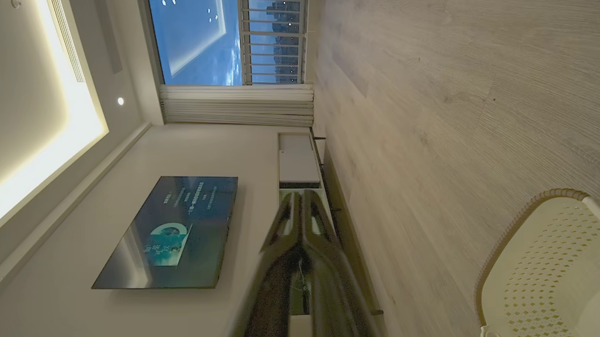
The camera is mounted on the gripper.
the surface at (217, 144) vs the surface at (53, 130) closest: The surface at (53, 130)
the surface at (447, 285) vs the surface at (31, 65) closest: The surface at (447, 285)
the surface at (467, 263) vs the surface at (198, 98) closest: The surface at (467, 263)
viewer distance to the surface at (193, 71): 429 cm
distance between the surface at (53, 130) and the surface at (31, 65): 61 cm
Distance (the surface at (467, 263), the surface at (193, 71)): 440 cm
